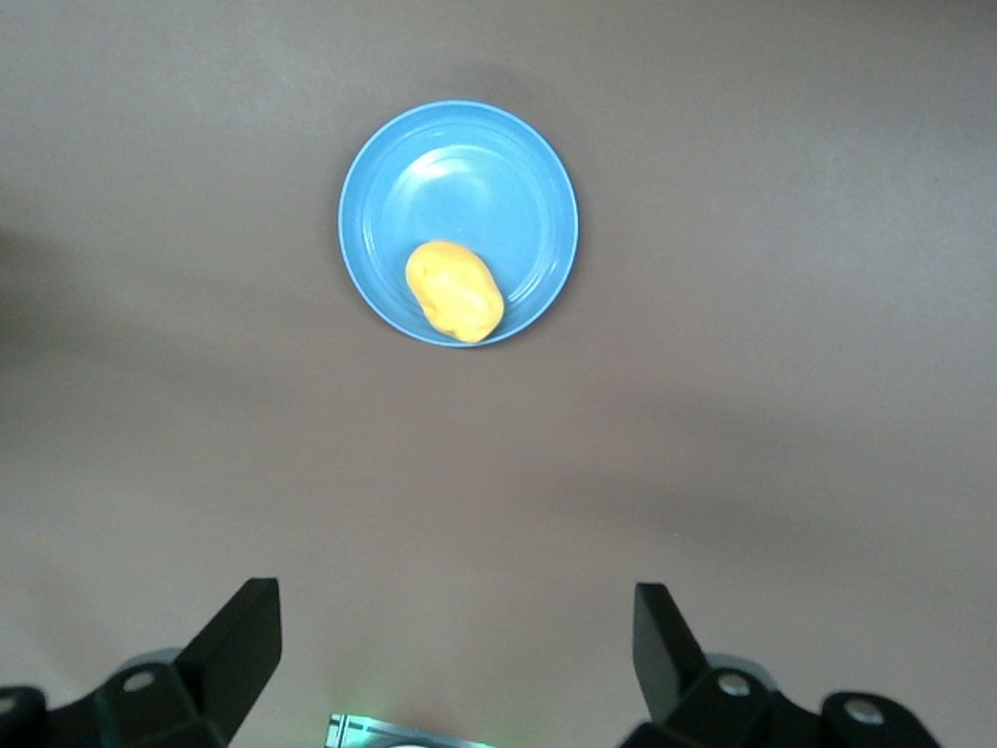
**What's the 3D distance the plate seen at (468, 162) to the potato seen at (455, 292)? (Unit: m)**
Looks like 0.112m.

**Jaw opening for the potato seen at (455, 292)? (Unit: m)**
It measures about 0.063m.

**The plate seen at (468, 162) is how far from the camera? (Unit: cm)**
Around 50.2cm.

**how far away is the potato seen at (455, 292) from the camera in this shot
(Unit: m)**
Maybe 0.485m.

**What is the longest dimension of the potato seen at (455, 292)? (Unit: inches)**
About 3.6in, I think.

